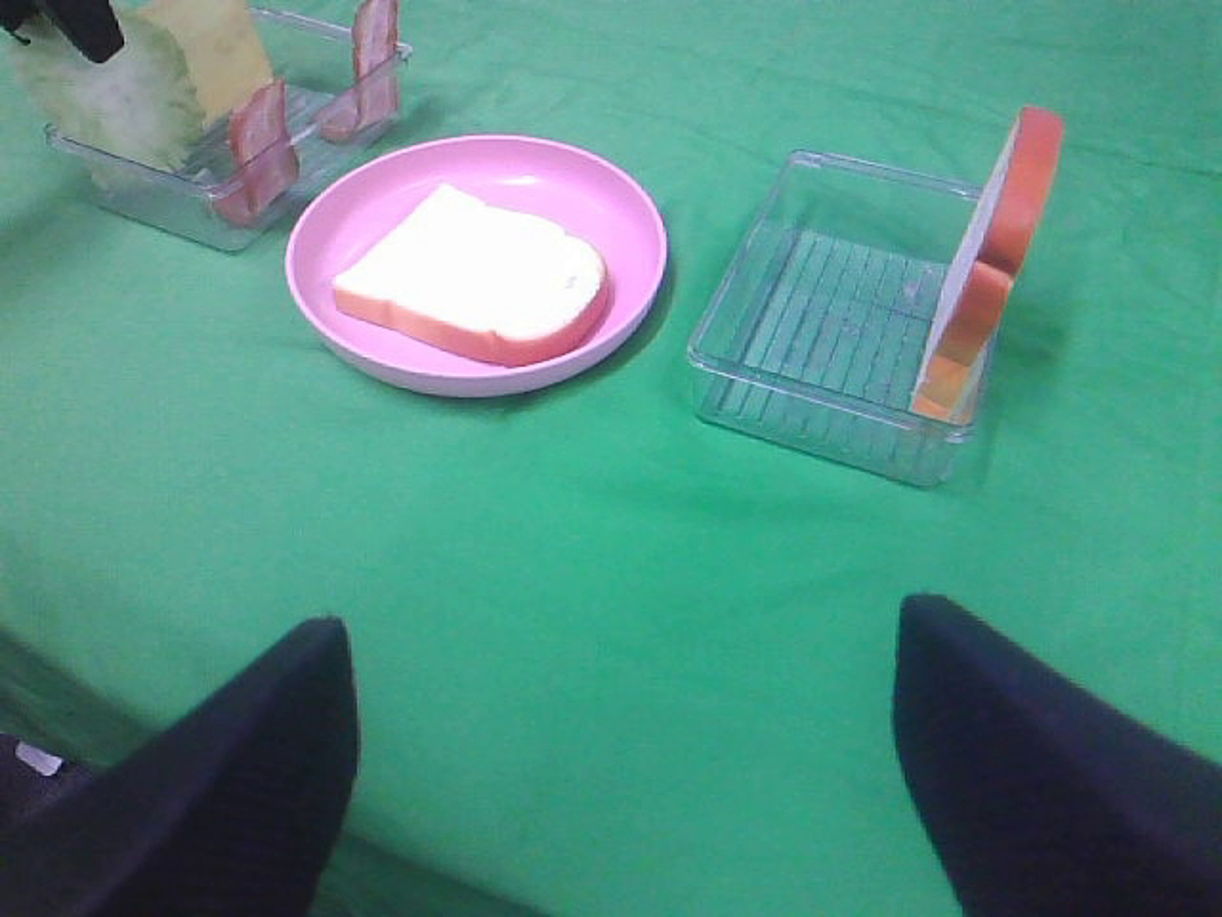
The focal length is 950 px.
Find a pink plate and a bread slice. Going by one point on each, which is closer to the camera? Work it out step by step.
Pink plate: pixel (562, 182), depth ≈ 58.8 cm
Bread slice: pixel (489, 285), depth ≈ 50.1 cm
Comparison: 50.1 < 58.8
Closer to the camera: bread slice
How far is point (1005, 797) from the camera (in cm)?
9.3
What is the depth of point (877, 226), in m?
0.574
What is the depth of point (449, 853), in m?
0.344
